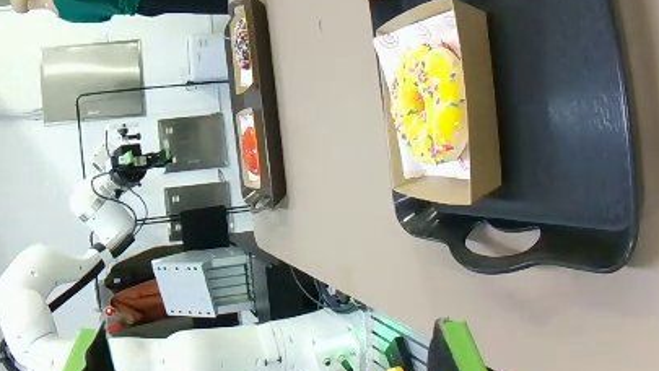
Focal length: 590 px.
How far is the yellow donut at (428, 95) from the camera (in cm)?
45.1
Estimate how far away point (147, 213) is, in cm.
443.0
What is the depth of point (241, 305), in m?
2.27
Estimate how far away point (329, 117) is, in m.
0.76
